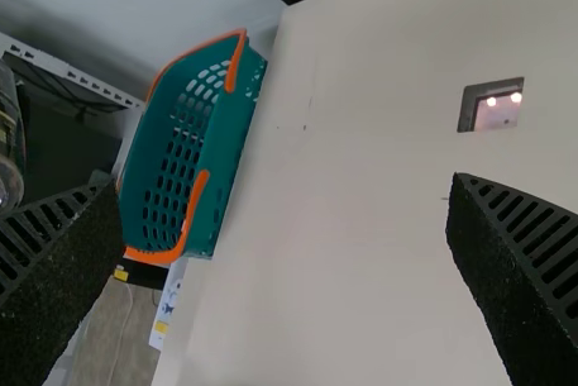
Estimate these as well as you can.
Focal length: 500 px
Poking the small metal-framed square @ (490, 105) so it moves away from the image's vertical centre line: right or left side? left
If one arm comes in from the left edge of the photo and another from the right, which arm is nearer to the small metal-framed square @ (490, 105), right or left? right
